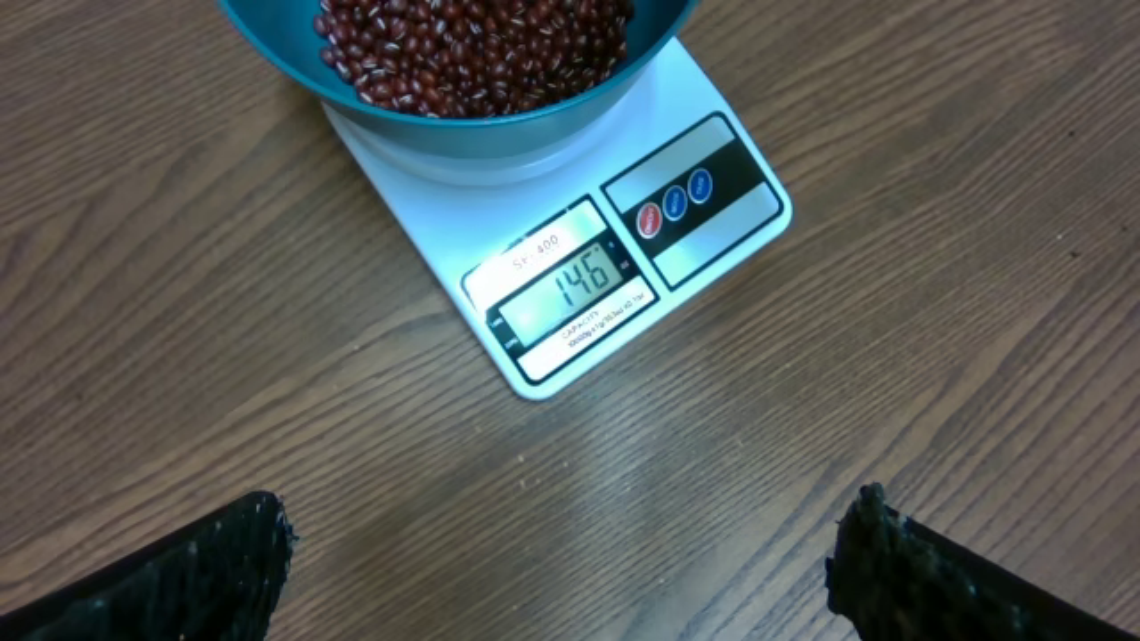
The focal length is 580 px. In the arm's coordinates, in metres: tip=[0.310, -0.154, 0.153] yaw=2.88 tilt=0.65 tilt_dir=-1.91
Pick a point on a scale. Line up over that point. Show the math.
Scale: at (576, 234)
Spot straight below the gripper: (547, 467)
Offset right in the picture ~ 0.010 m
Offset up in the picture ~ 0.099 m
Picture right, in the arm's axes = (cos(yaw), sin(yaw)) = (cos(2.88), sin(2.88)) = (-0.966, 0.259)
Picture up, in the arm's axes = (-sin(yaw), cos(yaw)) = (-0.259, -0.966)
Move = offset right * picture right + offset up * picture up = 0.010 * (-0.966, 0.259) + 0.099 * (-0.259, -0.966) = (-0.035, -0.093) m
New position = tip + move = (0.310, -0.154) + (-0.035, -0.093) = (0.275, -0.247) m
Distance to move = sqrt((-0.035)**2 + (-0.093)**2) = 0.099 m
Already lined up (within 0.02 m)? 0.099 >= 0.02, so no
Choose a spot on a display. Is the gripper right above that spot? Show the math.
Display: at (553, 301)
Spot straight below the gripper: (547, 467)
Offset right in the picture ~ 0.000 m
Offset up in the picture ~ 0.069 m
Picture right, in the arm's axes = (cos(yaw), sin(yaw)) = (cos(2.88), sin(2.88)) = (-0.966, 0.259)
Picture up, in the arm's axes = (-sin(yaw), cos(yaw)) = (-0.259, -0.966)
Move = offset right * picture right + offset up * picture up = 0.000 * (-0.966, 0.259) + 0.069 * (-0.259, -0.966) = (-0.018, -0.067) m
New position = tip + move = (0.310, -0.154) + (-0.018, -0.067) = (0.292, -0.221) m
Distance to move = sqrt((-0.018)**2 + (-0.067)**2) = 0.069 m
Lined up (within 0.02 m)? 0.069 >= 0.02, so no
